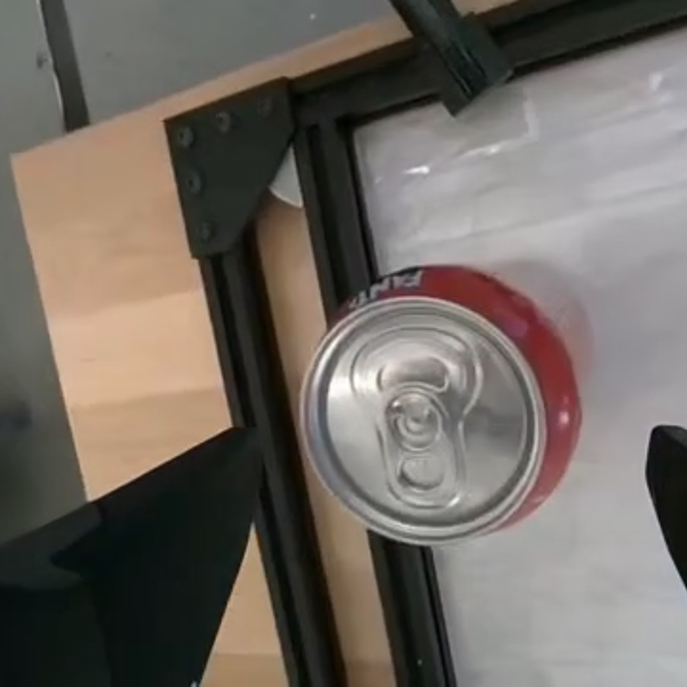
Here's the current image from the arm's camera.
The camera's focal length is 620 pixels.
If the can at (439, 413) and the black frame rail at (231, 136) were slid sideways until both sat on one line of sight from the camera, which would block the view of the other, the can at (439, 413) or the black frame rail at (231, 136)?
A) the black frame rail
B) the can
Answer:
B
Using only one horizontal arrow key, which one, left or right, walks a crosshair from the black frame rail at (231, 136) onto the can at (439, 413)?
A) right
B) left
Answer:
A
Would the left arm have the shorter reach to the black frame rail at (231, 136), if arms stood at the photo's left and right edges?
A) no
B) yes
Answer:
B
